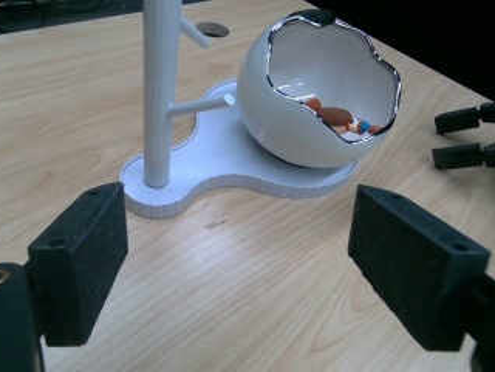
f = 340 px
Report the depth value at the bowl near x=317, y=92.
33.1 centimeters
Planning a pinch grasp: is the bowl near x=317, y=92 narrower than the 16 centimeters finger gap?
yes
